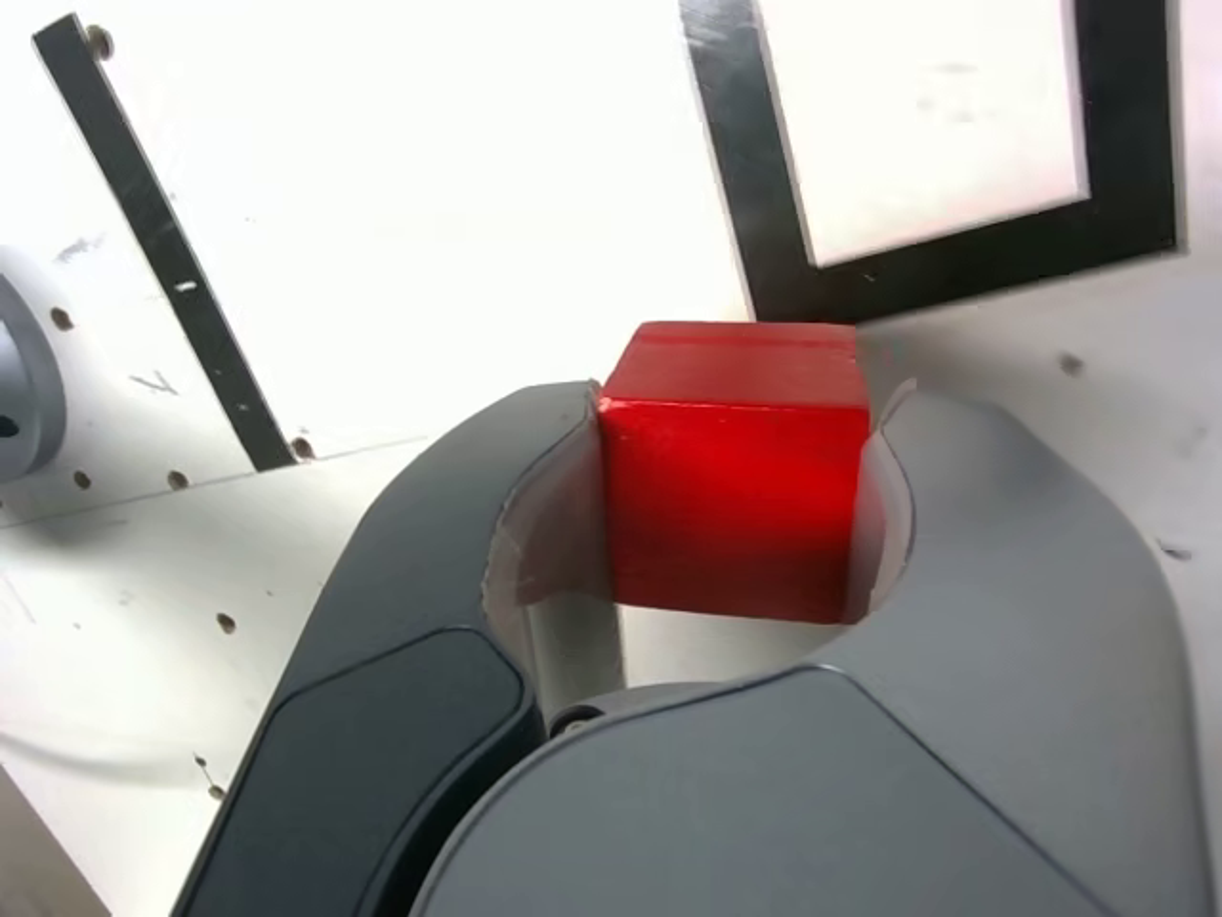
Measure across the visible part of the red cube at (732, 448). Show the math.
Actual span ≈ 5.2 cm
Endpoints: (728, 613), (736, 323)
Apparent span = sqrt((736 - 728)^2 + (613 - 323)^2) = 290 px
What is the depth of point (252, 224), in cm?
23.2
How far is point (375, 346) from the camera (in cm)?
23.8
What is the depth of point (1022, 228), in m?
0.175
